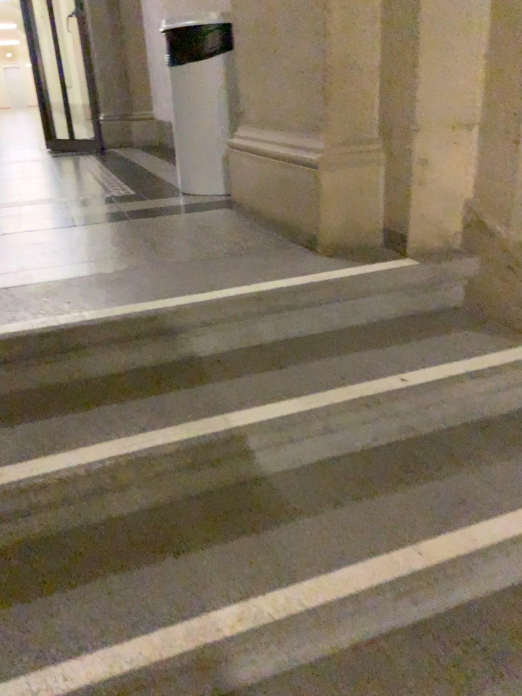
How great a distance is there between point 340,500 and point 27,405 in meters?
0.69

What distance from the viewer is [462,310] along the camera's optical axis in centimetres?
157

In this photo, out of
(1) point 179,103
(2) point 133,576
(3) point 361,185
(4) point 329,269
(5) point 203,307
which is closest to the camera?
(2) point 133,576

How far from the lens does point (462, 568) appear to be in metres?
1.02

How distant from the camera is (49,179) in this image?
3.40 meters

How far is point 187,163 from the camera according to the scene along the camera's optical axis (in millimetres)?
2668

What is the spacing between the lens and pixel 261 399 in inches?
47.6

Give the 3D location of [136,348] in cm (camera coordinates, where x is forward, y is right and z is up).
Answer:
(135, -29, -2)

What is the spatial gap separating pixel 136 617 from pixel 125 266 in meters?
0.97

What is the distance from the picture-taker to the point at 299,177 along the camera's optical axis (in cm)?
165

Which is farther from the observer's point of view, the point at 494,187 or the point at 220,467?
the point at 494,187

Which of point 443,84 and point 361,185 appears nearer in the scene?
point 443,84

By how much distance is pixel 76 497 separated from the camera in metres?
1.08

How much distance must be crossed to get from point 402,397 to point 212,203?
1.41 metres

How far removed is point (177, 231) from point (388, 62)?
2.78 feet

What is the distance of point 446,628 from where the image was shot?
3.41ft

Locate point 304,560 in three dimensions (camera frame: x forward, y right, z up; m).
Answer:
(1.00, 0.08, -0.38)

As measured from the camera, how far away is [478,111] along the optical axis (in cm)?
147

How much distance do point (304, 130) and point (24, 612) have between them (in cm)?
134

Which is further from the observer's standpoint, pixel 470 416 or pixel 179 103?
pixel 179 103

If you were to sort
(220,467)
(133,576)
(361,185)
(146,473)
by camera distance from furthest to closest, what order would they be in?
(361,185), (220,467), (146,473), (133,576)

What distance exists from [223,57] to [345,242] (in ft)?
3.80

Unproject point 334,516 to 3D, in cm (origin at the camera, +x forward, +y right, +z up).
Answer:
(110, 14, -34)
